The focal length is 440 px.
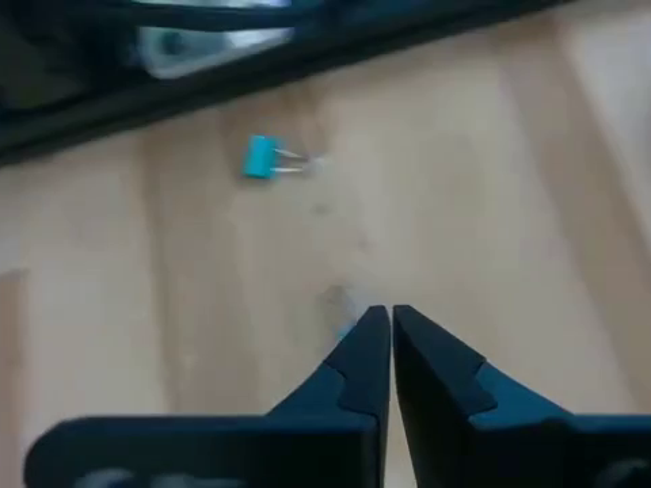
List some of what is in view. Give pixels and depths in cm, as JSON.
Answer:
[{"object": "small teal binder clip", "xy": [263, 157], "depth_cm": 16.3}]

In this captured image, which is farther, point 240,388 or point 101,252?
point 101,252

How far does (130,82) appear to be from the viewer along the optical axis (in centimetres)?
15.9

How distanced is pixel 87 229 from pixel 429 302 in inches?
5.23

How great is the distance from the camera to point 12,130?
6.63 inches

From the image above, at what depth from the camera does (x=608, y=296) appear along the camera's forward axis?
0.136m

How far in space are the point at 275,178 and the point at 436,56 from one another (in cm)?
7.7

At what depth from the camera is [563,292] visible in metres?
0.139

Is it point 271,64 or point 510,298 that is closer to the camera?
point 510,298

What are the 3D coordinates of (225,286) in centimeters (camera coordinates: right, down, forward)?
(-3.6, 1.5, 16.0)

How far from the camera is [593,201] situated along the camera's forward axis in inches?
5.66

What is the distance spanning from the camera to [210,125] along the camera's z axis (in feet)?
0.578

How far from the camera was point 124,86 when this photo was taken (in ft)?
0.524

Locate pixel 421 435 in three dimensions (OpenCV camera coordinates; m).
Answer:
(0.017, 0.034, 0.076)

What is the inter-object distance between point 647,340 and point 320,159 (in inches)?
4.91

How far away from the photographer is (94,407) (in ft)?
0.519

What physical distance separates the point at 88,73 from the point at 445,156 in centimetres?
12.9
